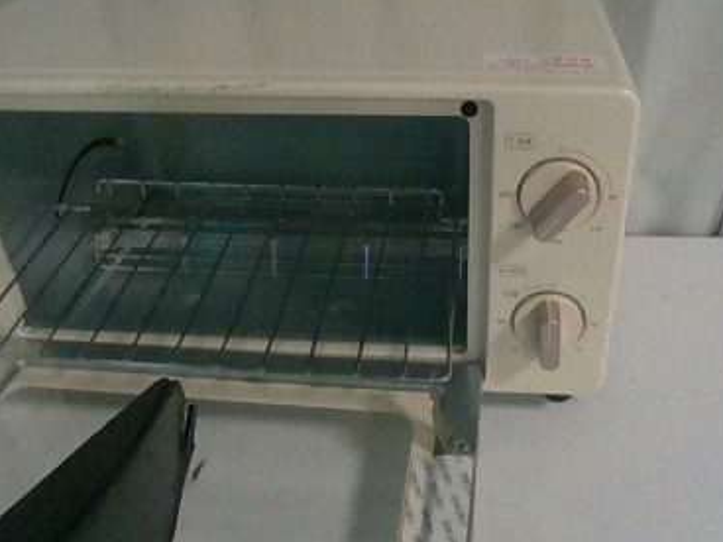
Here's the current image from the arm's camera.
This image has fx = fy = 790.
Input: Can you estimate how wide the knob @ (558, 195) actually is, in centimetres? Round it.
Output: 3 cm
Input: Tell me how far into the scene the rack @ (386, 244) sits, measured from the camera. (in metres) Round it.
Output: 0.53 m
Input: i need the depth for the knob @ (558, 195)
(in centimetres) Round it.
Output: 35 cm
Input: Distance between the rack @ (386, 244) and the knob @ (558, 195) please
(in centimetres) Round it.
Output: 20 cm
